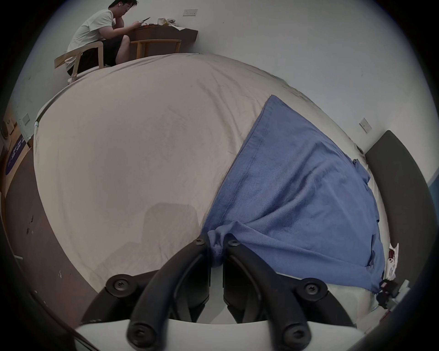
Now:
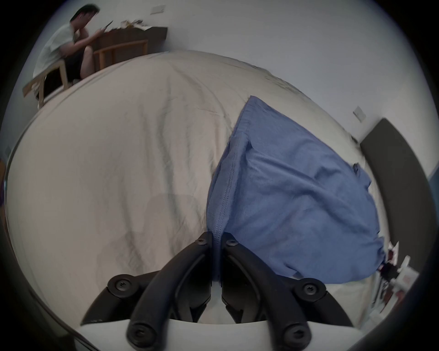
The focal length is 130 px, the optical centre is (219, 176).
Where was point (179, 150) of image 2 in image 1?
[235, 110]
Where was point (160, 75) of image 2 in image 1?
[205, 70]
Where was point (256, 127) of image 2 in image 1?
[277, 112]
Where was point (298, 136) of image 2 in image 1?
[306, 125]
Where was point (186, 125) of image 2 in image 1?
[236, 101]
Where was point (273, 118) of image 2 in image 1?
[288, 111]
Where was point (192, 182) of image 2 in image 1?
[245, 124]
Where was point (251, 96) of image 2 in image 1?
[272, 95]
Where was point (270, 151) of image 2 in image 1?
[287, 126]
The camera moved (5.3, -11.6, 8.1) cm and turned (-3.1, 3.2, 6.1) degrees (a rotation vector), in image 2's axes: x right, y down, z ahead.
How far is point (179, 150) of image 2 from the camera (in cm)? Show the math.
In image 1: (235, 110)
Lens distortion: too large to triangulate
Estimated depth ≈ 15.5 cm
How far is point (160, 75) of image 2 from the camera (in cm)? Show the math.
In image 1: (205, 70)
Lens distortion: too large to triangulate
Estimated depth ≈ 28.3 cm
